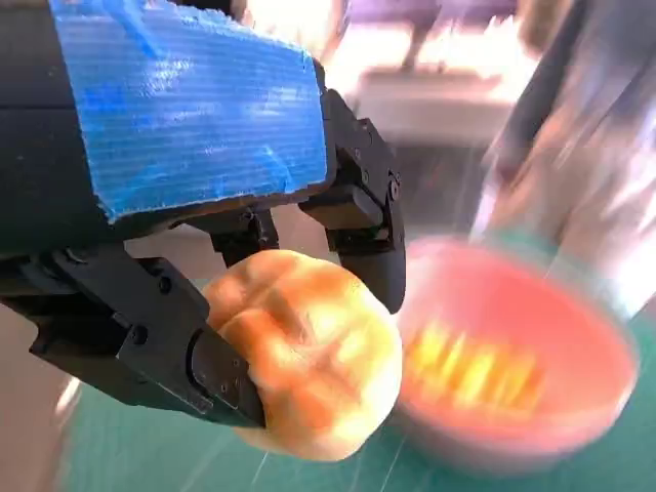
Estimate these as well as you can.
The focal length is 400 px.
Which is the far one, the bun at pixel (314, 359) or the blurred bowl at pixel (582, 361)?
The blurred bowl is the farther one.
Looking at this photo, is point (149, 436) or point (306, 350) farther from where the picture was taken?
I'd go with point (149, 436).
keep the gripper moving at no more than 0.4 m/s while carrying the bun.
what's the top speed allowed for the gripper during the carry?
the gripper can go up to 0.4 m/s.
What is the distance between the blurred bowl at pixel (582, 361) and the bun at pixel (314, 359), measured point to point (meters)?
Close to 0.285 meters.
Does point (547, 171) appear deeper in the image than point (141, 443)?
Yes
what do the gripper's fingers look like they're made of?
they look like hard plastic or painted metal.
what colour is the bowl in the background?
pink
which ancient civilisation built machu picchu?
the inca
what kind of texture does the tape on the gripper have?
fine ridges with some wrinkles
